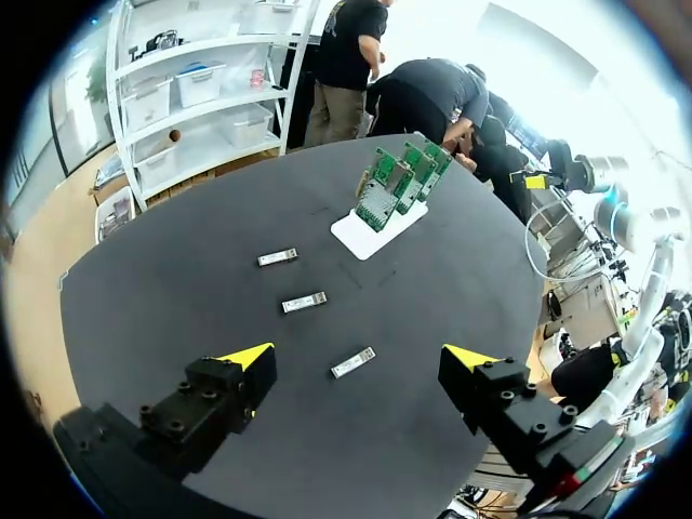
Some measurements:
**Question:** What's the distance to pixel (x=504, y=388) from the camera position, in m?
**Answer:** 0.054m

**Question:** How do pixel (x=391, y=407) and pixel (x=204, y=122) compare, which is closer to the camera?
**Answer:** Pixel (x=391, y=407)

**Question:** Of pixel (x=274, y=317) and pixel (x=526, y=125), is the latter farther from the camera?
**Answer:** Yes

